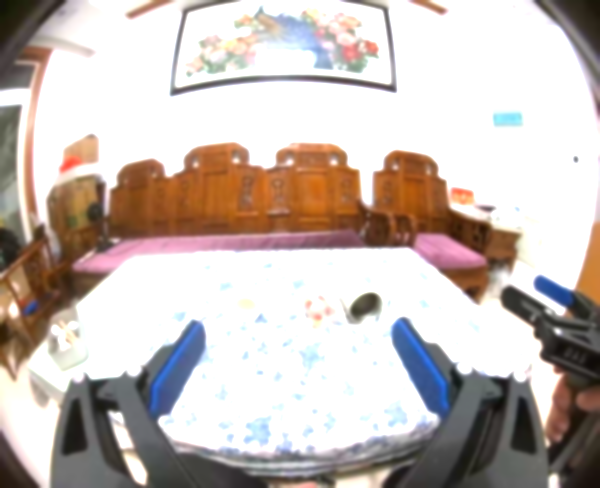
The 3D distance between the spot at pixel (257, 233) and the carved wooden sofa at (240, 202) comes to 0.25 m.
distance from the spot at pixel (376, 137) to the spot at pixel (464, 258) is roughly 1.08 m
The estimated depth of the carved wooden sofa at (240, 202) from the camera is 1.58 m.
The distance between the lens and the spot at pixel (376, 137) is 1.53 m.
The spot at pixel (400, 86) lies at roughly 1.37 m from the camera.
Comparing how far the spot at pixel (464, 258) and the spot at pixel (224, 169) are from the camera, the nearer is the spot at pixel (464, 258).
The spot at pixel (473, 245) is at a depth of 1.31 m.
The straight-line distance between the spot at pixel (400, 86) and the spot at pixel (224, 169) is 1.57 m.
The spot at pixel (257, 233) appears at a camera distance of 1.62 m.
